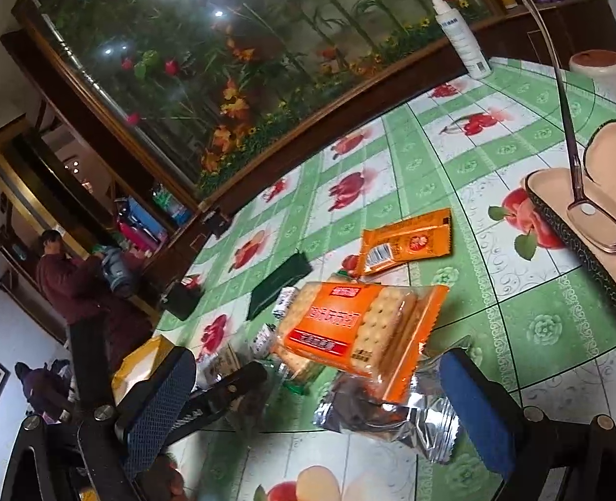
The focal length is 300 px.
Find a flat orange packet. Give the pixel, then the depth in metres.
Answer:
(404, 241), 0.235 metres

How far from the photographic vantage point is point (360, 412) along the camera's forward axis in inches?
5.86

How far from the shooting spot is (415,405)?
0.126m

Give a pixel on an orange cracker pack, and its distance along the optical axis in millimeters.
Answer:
[360,326], 167 millimeters

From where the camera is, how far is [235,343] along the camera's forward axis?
1.093 feet

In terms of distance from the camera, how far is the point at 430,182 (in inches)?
11.79

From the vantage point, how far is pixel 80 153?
1726mm

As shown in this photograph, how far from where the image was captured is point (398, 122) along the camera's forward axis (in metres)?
0.475

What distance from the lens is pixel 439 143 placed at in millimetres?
339

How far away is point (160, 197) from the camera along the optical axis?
1554 mm

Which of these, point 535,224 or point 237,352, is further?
point 237,352

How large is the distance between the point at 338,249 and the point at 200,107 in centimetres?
129.7

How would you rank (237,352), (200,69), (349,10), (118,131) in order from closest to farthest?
(237,352)
(349,10)
(200,69)
(118,131)

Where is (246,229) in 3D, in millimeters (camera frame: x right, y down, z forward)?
(-130, -44, 619)

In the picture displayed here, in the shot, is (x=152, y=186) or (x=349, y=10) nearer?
(x=349, y=10)

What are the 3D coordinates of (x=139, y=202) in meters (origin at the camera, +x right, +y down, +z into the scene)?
(-1.003, -0.293, 1.565)

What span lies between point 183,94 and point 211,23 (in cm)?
38.3

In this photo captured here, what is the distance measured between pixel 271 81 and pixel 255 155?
0.362 meters

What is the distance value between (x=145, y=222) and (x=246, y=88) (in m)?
1.032
